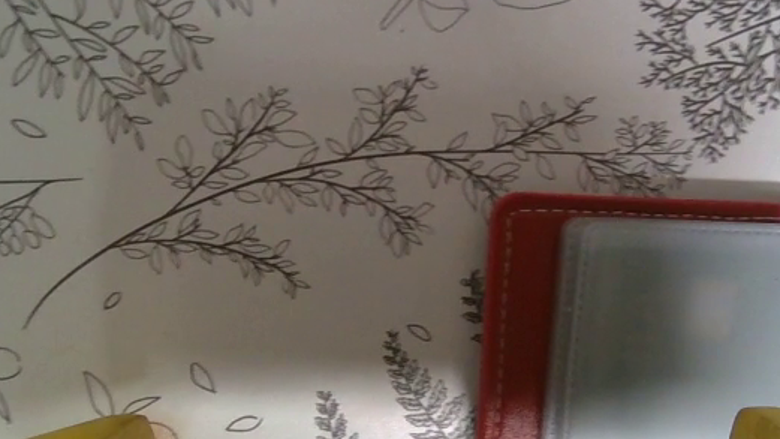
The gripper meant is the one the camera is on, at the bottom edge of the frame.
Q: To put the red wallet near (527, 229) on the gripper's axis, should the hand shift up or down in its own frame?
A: In the gripper's frame, pointing straight at the red wallet near (527, 229) requires the gripper to move up.
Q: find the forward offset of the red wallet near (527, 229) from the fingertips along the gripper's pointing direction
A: Approximately 1.3 inches.
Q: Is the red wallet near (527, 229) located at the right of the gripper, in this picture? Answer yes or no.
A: Yes.
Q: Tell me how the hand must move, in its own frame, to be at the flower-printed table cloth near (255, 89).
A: It's 1.4 inches to the left, 1.9 inches up and 1.4 inches forward.
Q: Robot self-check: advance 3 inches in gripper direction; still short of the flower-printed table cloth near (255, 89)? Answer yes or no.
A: No.
